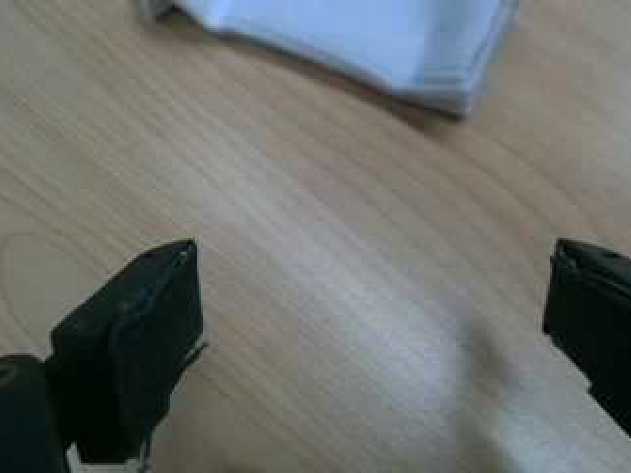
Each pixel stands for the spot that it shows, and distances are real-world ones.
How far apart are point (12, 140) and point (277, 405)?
131 millimetres

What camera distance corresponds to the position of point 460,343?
0.392 feet

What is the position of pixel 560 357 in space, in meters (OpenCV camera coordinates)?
(0.069, 0.034, 0.117)

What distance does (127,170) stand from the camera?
5.83 inches

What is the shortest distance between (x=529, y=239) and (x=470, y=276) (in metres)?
0.024

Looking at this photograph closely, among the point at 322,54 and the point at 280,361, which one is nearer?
the point at 280,361

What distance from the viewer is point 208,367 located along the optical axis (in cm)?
12.0

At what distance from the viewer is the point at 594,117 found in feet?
0.499

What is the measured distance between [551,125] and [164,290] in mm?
144

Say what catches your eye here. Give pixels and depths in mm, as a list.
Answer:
- sock (363, 46): 155 mm

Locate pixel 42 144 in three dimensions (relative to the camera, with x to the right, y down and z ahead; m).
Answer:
(-0.095, -0.032, 0.154)

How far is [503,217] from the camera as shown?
0.136 m

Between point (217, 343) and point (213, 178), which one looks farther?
point (213, 178)

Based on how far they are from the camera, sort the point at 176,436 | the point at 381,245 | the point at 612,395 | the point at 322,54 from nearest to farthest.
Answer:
the point at 612,395
the point at 176,436
the point at 381,245
the point at 322,54

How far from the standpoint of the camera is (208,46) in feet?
0.566

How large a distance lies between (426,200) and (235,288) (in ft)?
0.220

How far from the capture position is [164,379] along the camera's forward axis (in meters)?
0.077

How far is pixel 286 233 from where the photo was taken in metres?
0.136
